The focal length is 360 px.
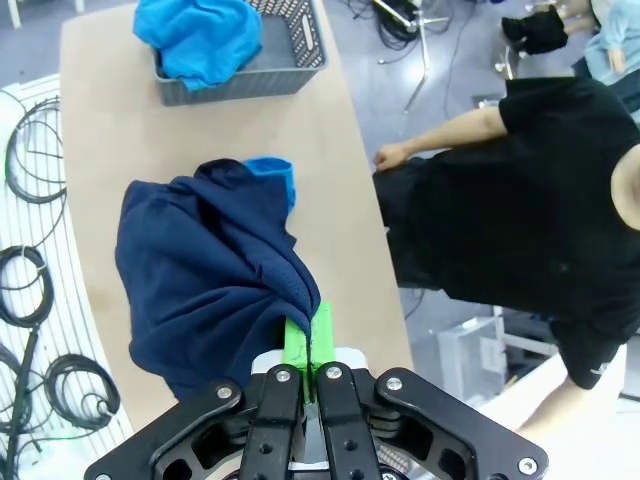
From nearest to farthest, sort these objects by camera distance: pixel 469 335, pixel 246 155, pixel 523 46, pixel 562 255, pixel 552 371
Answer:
pixel 562 255
pixel 246 155
pixel 552 371
pixel 469 335
pixel 523 46

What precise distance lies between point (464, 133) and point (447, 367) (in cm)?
150.5

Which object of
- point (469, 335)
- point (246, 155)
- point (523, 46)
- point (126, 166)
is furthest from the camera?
point (523, 46)

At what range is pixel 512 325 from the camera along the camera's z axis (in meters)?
1.959

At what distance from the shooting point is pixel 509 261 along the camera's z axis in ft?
1.960

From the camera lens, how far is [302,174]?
695 millimetres

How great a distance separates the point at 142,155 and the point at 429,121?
5.535 ft

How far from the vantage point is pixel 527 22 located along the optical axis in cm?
206.0

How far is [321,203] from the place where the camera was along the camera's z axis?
0.707 meters

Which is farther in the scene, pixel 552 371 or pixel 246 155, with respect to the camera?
pixel 552 371

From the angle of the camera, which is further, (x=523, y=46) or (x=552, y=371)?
(x=523, y=46)

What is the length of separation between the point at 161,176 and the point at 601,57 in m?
1.770

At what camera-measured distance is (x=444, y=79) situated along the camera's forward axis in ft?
6.413

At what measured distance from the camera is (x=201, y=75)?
19.22 inches

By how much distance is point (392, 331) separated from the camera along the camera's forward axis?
754 millimetres

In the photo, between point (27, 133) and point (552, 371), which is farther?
point (552, 371)

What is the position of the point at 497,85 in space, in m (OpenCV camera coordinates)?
(1.230, -1.134, 2.143)

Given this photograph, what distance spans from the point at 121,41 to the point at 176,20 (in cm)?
21.2

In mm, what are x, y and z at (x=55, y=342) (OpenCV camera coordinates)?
(-576, 203, 629)

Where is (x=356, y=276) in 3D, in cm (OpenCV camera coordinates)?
(7.3, 5.5, 72.7)

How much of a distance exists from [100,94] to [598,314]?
95.3 cm

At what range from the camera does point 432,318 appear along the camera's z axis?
1894mm

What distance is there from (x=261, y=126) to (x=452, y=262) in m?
0.476
